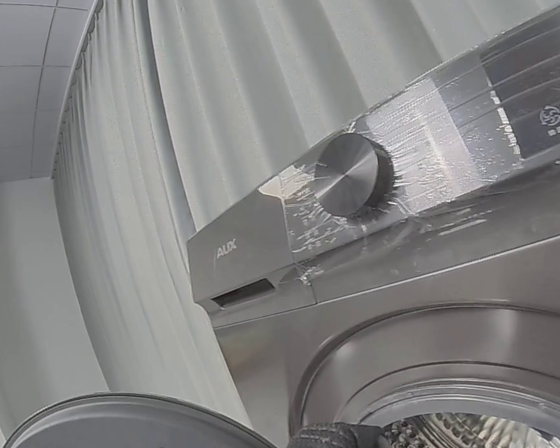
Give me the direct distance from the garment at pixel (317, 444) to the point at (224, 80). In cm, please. 111.1
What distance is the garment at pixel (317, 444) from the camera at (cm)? 6.8
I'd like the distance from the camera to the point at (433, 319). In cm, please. 21.3
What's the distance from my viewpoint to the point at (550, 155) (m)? 0.136
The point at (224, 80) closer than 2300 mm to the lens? Yes
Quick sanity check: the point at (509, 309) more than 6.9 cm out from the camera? Yes
